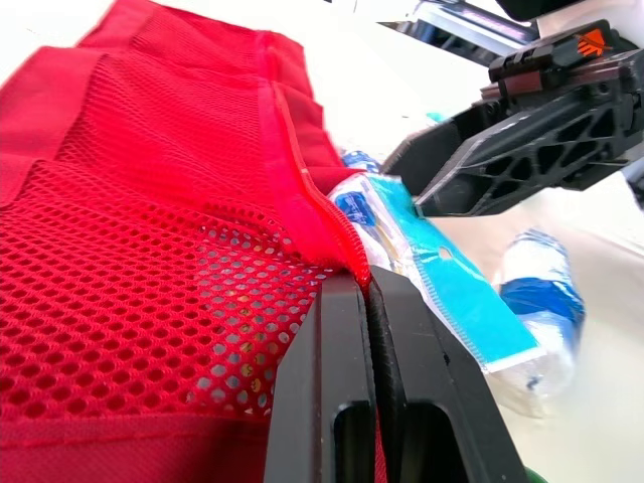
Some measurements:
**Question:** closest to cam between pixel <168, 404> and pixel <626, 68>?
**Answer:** Pixel <168, 404>, I think.

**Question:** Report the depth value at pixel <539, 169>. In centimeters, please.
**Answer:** I'd estimate 13 centimeters.

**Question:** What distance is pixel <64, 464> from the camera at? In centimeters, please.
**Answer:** That's 7 centimeters.

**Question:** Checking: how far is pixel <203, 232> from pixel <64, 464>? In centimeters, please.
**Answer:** It's about 7 centimeters.

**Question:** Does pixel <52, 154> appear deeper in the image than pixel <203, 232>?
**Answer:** Yep.

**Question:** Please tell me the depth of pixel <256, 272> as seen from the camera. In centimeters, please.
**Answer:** Close to 11 centimeters.

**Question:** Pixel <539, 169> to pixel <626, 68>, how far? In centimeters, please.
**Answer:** Around 4 centimeters, point to point.

